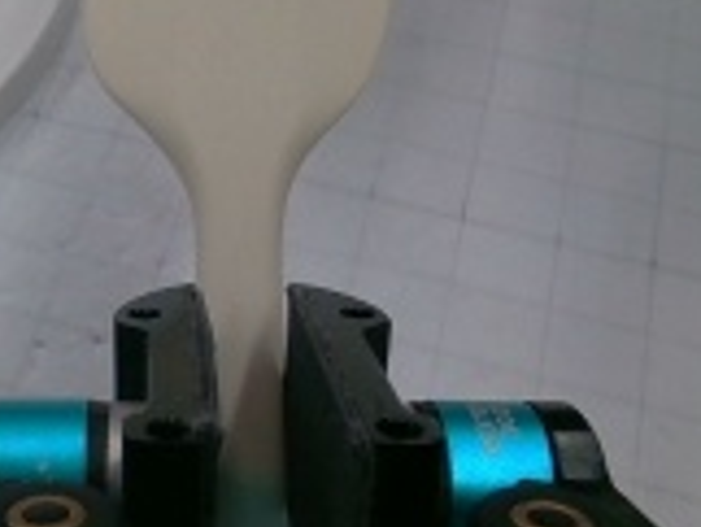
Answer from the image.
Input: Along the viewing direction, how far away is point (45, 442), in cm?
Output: Around 7.4 cm.
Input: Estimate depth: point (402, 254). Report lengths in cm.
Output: It's about 24.8 cm away.
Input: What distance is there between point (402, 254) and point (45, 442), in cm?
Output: roughly 17.9 cm
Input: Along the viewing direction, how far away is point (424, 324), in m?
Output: 0.239 m.
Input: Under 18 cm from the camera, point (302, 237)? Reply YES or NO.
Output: NO
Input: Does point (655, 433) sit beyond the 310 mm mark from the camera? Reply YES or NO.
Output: NO
